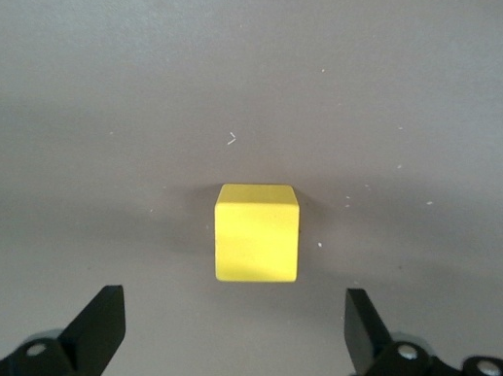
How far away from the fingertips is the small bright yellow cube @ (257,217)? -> approximately 2.5 inches
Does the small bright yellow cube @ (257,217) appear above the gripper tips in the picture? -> yes
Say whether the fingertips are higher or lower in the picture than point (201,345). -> higher
